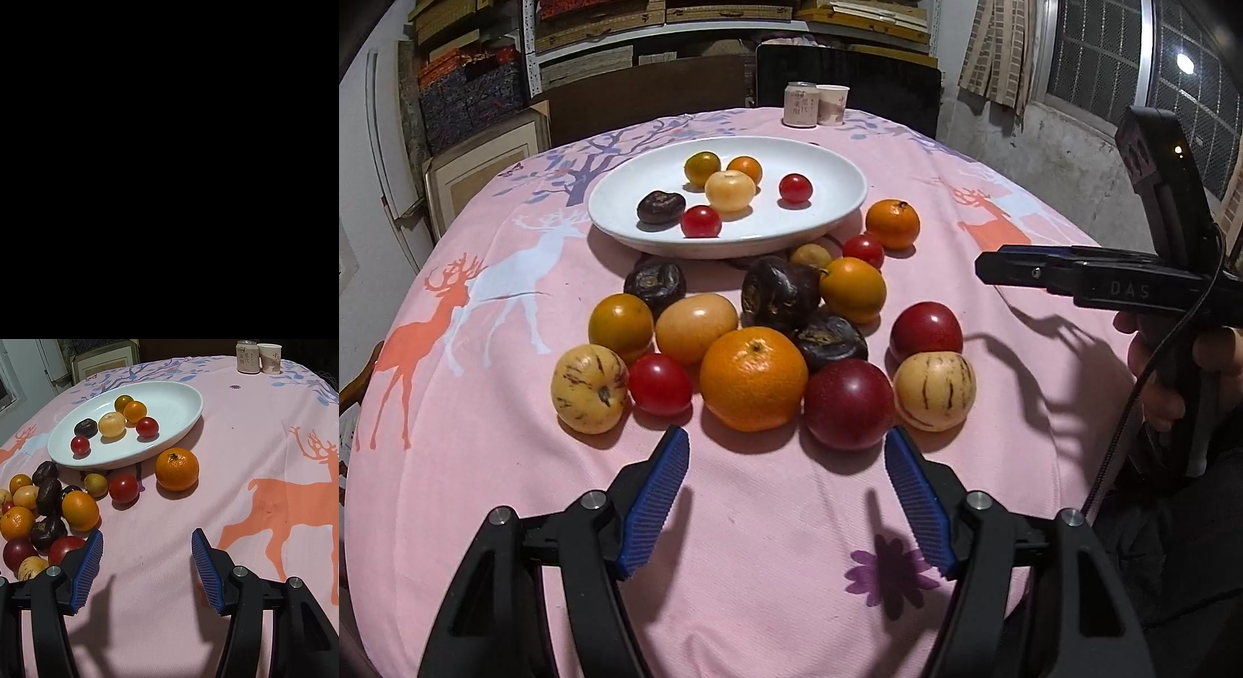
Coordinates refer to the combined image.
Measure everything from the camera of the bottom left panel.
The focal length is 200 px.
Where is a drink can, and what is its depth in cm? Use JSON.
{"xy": [247, 357], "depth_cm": 39.6}
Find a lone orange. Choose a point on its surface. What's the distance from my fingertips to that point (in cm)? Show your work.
Where the fingertips would meet: pixel (149, 537), depth ≈ 12.9 cm
Lone orange: pixel (176, 469), depth ≈ 18.3 cm
Forward = object depth - fingertip depth = 18.3 - 12.9 = 5.4 cm
Right of the fingertips ≈ 2.5 cm
Down from the fingertips ≈ -4.9 cm
Straight-line distance = √(forward² + right² + down²) = √(5.4² + 2.5² + (-4.9)²) = 7.7 cm
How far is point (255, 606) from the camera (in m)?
0.053
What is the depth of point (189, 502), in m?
0.189
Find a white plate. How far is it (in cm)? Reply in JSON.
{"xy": [185, 398], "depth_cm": 31.5}
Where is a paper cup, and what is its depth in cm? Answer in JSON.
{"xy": [269, 359], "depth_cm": 38.0}
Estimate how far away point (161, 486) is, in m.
0.213
